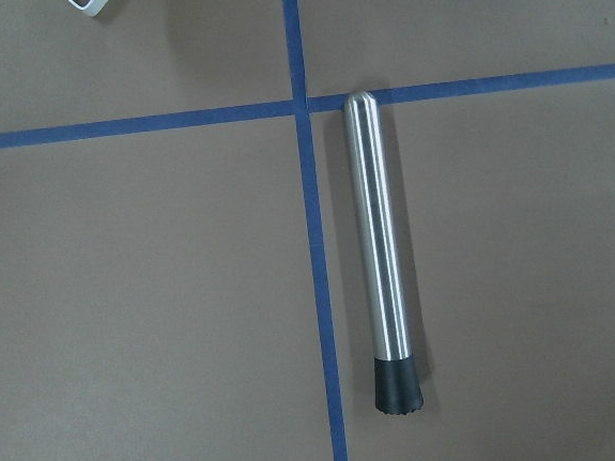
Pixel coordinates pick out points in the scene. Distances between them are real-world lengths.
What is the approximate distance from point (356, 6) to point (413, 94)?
6.8 centimetres

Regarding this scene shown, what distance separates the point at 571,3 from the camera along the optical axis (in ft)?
1.072

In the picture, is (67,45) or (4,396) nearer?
(67,45)

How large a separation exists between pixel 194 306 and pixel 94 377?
0.087 metres

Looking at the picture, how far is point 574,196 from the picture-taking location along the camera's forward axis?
1.112ft

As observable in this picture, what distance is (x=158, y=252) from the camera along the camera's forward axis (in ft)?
1.116

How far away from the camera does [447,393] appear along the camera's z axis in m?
0.351

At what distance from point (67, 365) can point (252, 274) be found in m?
0.145

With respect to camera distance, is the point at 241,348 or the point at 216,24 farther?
the point at 241,348

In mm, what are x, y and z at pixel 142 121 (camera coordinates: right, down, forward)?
(-110, -73, 332)

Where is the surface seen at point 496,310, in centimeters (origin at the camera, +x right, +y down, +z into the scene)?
(13.1, 5.6, 34.6)

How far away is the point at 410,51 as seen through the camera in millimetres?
329

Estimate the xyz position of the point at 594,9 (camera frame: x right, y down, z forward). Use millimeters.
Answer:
(190, -147, 327)

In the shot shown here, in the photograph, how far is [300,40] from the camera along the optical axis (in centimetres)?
32.8

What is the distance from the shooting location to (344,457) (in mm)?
355

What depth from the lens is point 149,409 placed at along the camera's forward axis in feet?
1.150

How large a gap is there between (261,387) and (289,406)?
2.4 centimetres

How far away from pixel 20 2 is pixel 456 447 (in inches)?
16.71

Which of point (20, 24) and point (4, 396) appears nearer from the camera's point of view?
point (20, 24)

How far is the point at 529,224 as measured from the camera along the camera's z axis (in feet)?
1.118

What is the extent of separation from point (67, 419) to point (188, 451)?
8.8cm
